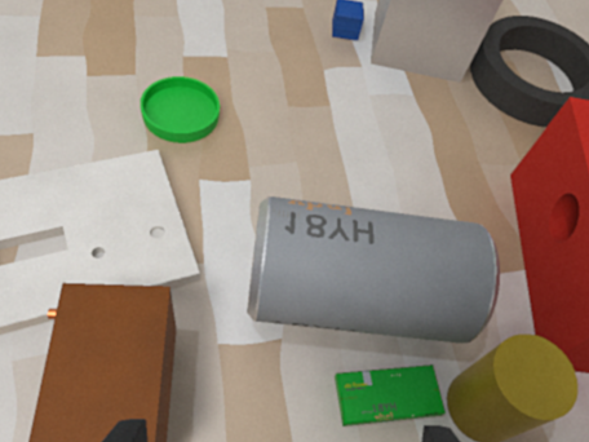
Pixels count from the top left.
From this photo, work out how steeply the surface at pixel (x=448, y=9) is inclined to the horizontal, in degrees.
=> 90 degrees.
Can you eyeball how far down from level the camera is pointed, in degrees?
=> 55 degrees.
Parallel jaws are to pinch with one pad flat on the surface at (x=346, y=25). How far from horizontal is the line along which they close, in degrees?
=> 0 degrees.
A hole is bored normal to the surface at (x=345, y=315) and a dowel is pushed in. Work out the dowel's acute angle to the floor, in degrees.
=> 15 degrees.
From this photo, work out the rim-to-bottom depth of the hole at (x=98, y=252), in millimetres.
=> 7 millimetres.
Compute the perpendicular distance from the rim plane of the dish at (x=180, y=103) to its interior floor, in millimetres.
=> 8 millimetres.
